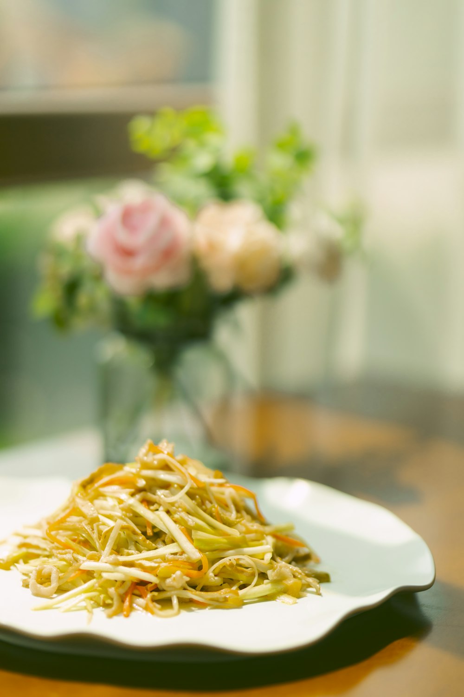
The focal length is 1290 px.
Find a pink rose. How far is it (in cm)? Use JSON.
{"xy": [143, 245], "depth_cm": 83.2}
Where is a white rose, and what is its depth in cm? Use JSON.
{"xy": [237, 246], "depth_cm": 83.7}
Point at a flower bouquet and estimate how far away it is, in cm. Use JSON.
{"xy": [183, 266], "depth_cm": 84.2}
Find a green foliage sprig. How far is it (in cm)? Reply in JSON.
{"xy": [216, 167], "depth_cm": 91.6}
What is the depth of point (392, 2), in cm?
116.0
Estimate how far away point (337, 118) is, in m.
1.22
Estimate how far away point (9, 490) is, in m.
0.79
